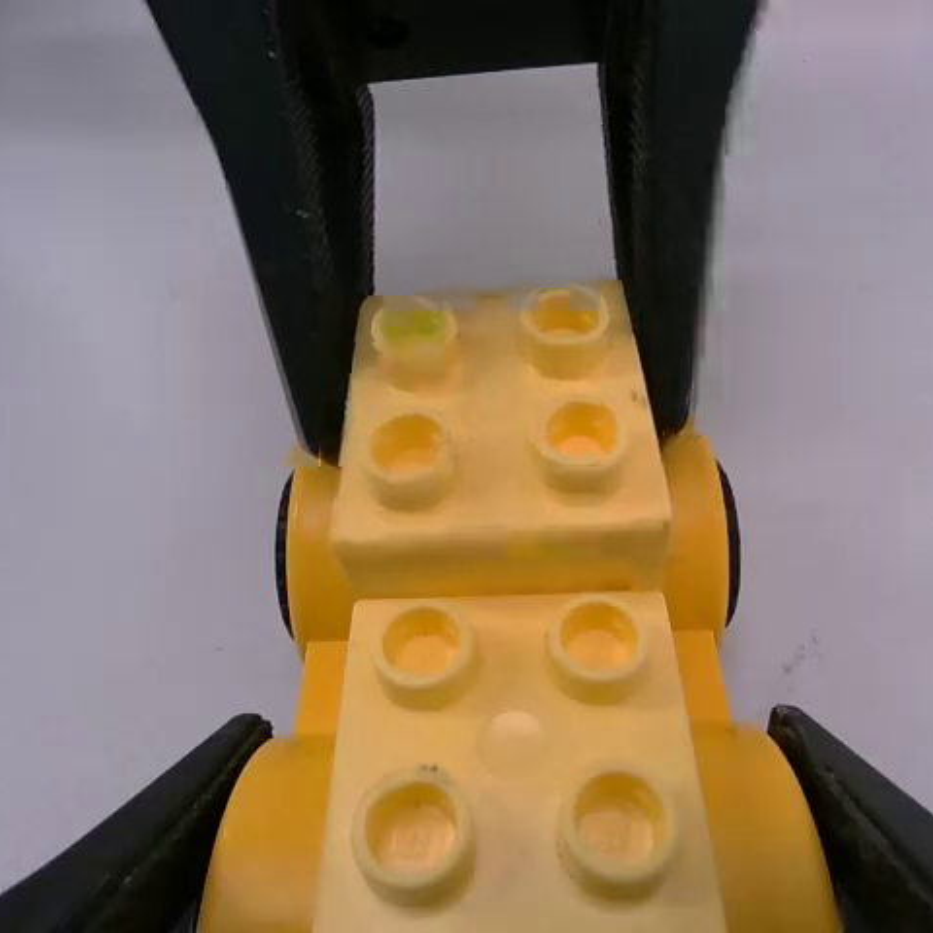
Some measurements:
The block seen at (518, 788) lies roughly 0.03 metres from the fingertips.
